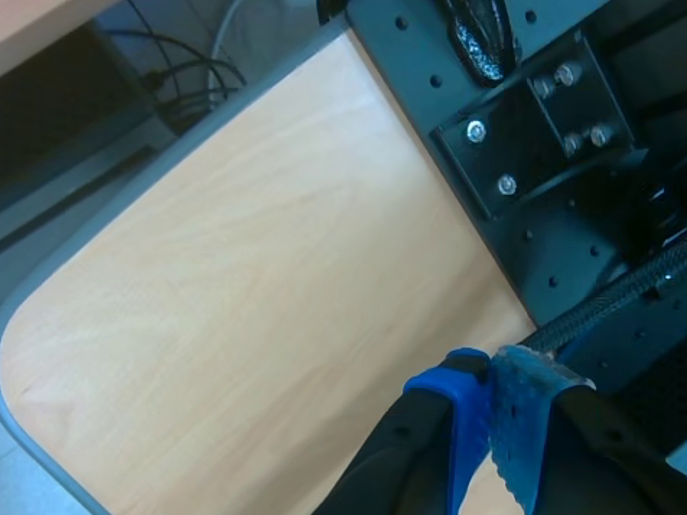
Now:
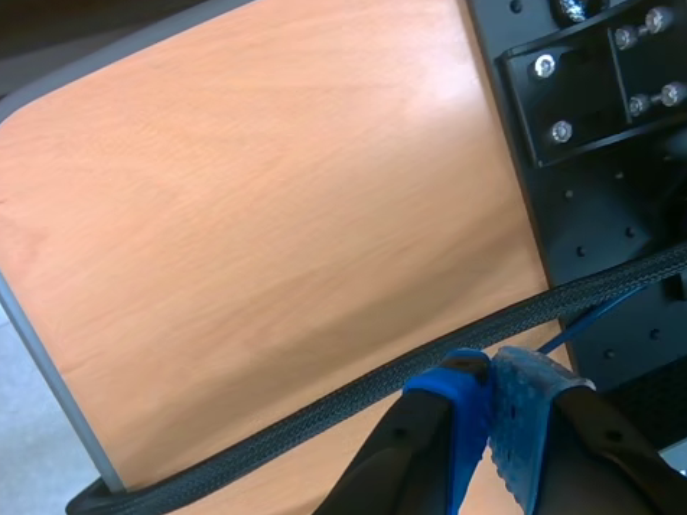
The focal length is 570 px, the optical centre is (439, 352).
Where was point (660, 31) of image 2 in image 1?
[573, 83]
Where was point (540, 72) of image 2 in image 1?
[473, 138]
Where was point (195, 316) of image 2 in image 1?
[221, 438]
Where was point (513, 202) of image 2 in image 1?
[479, 255]
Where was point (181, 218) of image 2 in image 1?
[184, 358]
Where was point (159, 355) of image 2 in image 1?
[199, 480]
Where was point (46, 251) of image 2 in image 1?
[76, 420]
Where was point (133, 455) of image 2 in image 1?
out of view
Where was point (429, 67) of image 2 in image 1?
[370, 157]
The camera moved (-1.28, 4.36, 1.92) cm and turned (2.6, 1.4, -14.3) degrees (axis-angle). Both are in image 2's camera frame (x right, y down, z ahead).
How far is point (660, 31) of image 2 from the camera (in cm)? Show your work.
In image 1: (573, 83)
Lens distortion: small
With the camera's turn undone = (573, 83) rotated by (-2.6, -1.4, 14.3) degrees = (614, 154)
Parallax in y = 154 − 31 = 123 px
Pixels from centre = 154 − 352 = -198 px
Depth = (focal length × move down − pixels from centre × move ahead) ÷ parallax = (570 × 4.36 − (-198) × 1.92) ÷ 123 = (2485.2 − (-380.16)) ÷ 123 = 2865.36 ÷ 123 = 23.3 cm
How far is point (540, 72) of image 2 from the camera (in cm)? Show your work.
In image 1: (473, 138)
Lens distortion: small
With the camera's turn undone = (473, 138) rotated by (-2.6, -1.4, 14.3) degrees = (506, 180)
Parallax in y = 180 − 72 = 108 px
Pixels from centre = 180 − 352 = -172 px
Depth = (focal length × move down − pixels from centre × move ahead) ÷ parallax = (570 × 4.36 − (-172) × 1.92) ÷ 108 = (2485.2 − (-330.24)) ÷ 108 = 2815.44 ÷ 108 = 26.1 cm
